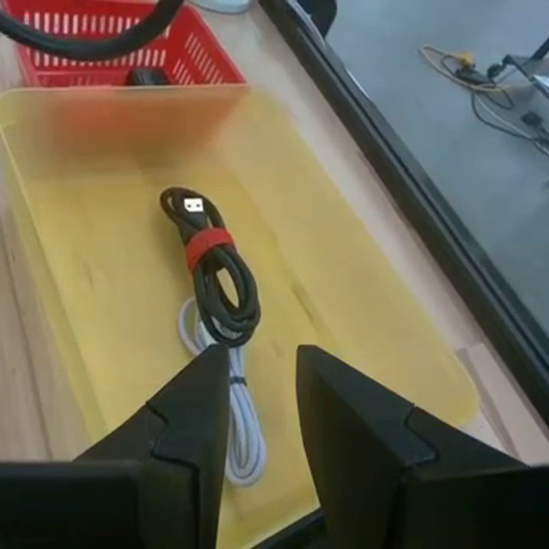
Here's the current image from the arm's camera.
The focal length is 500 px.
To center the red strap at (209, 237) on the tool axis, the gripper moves 0.016 m to the left and 0.025 m down.
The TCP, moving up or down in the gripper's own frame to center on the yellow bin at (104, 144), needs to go 0.023 m up.
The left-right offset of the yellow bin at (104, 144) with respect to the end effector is 0.087 m to the left.
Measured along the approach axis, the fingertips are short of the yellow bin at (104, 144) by 0.247 m.
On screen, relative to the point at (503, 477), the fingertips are higher.
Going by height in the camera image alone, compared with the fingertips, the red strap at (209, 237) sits higher.
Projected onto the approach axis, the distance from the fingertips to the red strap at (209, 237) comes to 0.187 m.
